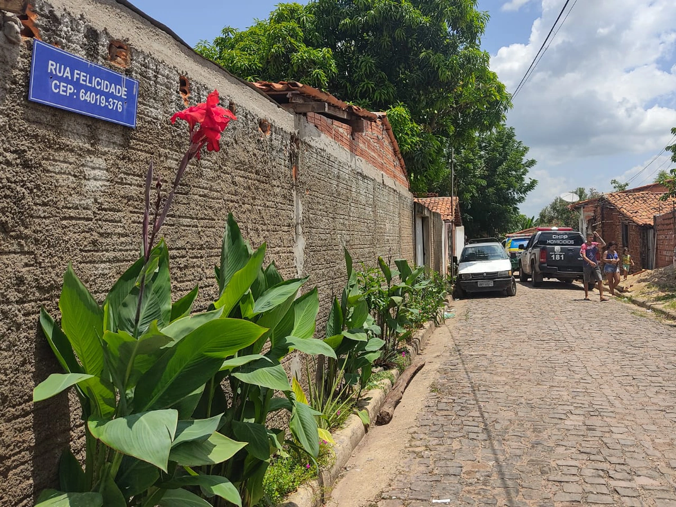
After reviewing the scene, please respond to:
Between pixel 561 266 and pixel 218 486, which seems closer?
pixel 218 486

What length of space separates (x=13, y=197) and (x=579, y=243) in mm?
17918

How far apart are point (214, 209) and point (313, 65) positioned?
1142cm

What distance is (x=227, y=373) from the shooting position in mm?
2459

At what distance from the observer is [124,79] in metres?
2.53

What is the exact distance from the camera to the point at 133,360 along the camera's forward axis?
1849 mm

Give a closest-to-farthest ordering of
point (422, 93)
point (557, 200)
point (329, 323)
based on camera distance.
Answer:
point (329, 323) → point (422, 93) → point (557, 200)

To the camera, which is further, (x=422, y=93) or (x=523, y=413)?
(x=422, y=93)

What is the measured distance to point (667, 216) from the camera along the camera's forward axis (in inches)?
708

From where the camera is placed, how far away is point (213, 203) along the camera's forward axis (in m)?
3.37

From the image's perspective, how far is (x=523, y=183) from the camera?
32406 millimetres

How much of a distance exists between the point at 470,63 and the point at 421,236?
5.14 m

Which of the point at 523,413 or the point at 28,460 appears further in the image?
the point at 523,413

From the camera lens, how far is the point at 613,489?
3.61 metres

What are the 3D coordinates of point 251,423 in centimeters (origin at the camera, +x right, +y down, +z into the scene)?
(-44, 86, 269)

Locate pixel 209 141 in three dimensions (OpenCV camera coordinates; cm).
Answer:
(-51, -44, 209)

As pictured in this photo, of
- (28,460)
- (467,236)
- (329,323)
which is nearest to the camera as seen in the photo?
(28,460)

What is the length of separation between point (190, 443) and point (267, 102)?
9.83ft

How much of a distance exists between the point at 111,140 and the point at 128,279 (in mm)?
695

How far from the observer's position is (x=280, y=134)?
4.48m

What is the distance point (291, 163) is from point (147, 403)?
10.2 feet

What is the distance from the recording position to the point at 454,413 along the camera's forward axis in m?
5.37

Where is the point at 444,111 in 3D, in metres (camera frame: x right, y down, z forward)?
(3.34, -4.47, 16.72)
